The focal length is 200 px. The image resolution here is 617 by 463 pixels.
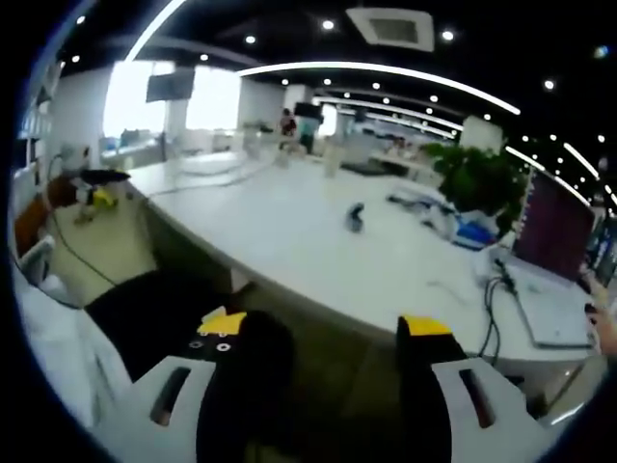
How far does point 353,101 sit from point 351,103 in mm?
84

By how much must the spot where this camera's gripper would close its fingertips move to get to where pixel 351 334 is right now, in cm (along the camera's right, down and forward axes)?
(2.6, 7.7, 9.5)

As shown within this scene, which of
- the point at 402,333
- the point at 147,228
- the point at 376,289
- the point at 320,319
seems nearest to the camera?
the point at 402,333

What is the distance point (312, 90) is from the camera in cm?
521.3

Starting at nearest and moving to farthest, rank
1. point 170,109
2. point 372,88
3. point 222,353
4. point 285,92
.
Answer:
point 222,353 < point 170,109 < point 372,88 < point 285,92

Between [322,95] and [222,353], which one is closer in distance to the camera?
[222,353]

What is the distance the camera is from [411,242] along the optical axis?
415 mm

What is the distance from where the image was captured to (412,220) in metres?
0.54

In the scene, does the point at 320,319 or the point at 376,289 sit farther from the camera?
the point at 376,289

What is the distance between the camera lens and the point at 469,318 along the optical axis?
0.713 ft

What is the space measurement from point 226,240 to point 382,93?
6033 mm

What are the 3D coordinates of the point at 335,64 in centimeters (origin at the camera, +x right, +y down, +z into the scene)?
(31.9, -354.8, 349.9)

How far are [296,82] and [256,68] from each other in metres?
1.42

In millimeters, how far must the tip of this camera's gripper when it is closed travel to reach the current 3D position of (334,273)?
161

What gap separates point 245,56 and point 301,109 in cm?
209.0

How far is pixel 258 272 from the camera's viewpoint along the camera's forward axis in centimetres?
26.5

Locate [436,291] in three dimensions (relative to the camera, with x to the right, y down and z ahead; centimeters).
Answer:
(18.1, 10.4, 27.3)

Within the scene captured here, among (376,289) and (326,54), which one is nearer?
(376,289)

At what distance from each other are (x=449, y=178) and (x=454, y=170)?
2.9 centimetres

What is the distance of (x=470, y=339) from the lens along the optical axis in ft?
0.60

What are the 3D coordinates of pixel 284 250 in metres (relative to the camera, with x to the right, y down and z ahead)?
(-0.056, 0.040, 0.321)

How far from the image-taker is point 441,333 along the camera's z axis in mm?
81

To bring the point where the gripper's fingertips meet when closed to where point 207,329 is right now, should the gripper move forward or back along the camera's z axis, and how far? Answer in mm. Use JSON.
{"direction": "back", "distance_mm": 44}

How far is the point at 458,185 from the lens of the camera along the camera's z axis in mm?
437

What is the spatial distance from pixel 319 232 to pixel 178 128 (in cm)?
493.7

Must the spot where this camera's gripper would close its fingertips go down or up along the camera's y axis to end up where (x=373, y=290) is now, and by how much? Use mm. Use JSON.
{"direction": "down", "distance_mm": 34}

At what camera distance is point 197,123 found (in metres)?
3.79
